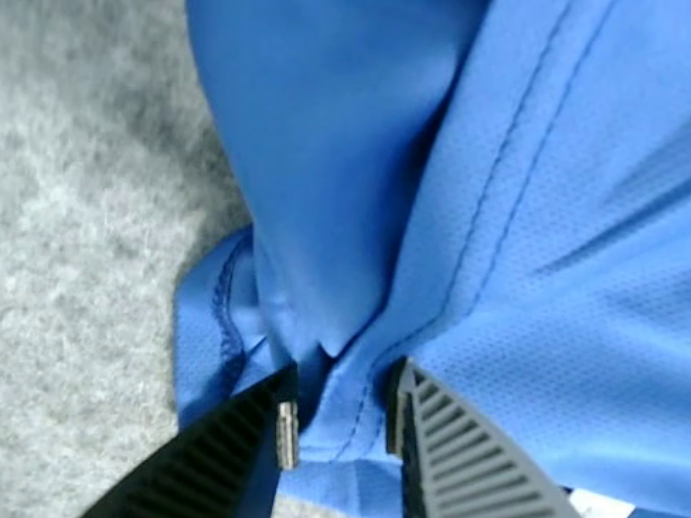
The distance between the camera and the spot at pixel 496,436 comes out to 4 inches.
The spot at pixel 20,421 is at a depth of 6 inches.
By my estimate, the spot at pixel 104,276 is 5 inches from the camera.
From the lens, the spot at pixel 649,91 is about 5 inches away.
The spot at pixel 23,262 lies at roughly 5 inches from the camera.
The range from the camera to the spot at pixel 193,210 is 5 inches.
In camera coordinates, the spot at pixel 82,139 has a depth of 5 inches.
